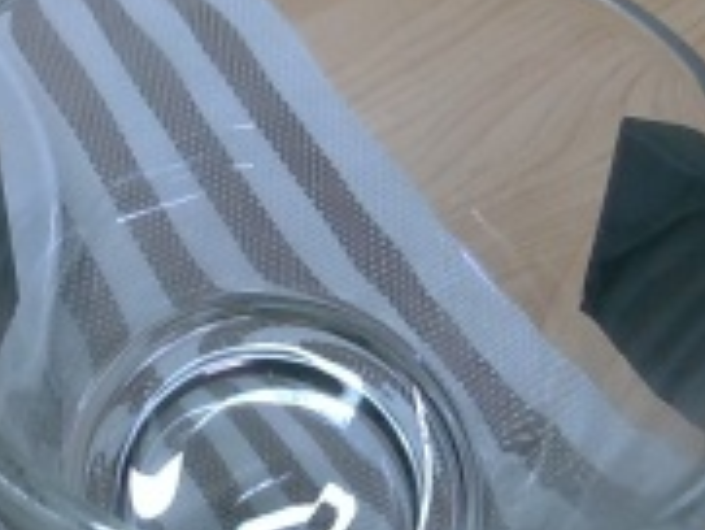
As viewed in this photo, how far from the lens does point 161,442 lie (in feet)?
0.504

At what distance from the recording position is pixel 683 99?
95 mm

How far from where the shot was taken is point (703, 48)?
0.268 metres

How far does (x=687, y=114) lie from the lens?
0.311ft

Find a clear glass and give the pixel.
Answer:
(340, 302)
